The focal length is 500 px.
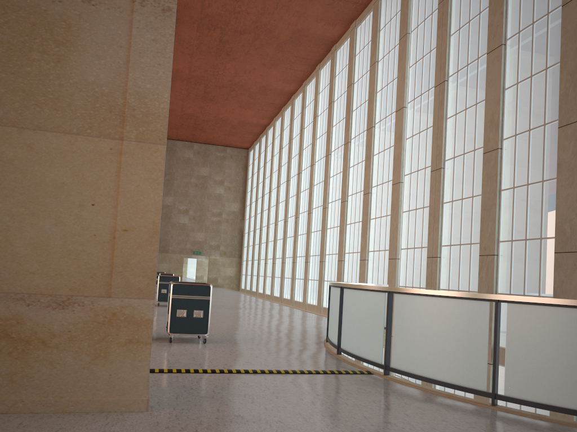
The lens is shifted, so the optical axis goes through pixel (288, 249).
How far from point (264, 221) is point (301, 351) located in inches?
1521

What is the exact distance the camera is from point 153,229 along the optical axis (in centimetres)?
661

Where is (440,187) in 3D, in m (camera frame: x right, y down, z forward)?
(5.95, -2.41, 19.45)

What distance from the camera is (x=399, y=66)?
23.7 m

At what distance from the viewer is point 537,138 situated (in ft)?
48.7

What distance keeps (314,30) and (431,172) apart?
15894mm

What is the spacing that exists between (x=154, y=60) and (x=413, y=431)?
19.4 feet

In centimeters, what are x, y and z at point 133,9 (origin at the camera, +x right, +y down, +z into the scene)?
(-207, -321, 667)

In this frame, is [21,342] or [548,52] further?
[548,52]

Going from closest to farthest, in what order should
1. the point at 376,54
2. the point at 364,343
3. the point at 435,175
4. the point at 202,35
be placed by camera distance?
the point at 364,343 < the point at 435,175 < the point at 376,54 < the point at 202,35

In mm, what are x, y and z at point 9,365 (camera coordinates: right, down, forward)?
(-3404, 1435, 6092)

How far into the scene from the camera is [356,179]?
1109 inches

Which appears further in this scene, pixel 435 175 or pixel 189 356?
pixel 435 175

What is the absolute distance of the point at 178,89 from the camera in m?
42.9

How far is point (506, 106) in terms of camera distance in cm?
1628

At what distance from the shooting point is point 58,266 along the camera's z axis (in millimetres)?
6306

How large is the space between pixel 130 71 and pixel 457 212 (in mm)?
14581

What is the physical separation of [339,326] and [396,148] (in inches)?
531

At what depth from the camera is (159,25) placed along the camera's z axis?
673 cm

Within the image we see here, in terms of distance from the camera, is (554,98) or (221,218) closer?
(554,98)

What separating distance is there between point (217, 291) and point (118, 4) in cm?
4301

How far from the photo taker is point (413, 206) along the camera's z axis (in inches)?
855

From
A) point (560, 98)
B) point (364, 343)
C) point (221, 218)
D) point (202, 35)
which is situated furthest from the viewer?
point (221, 218)
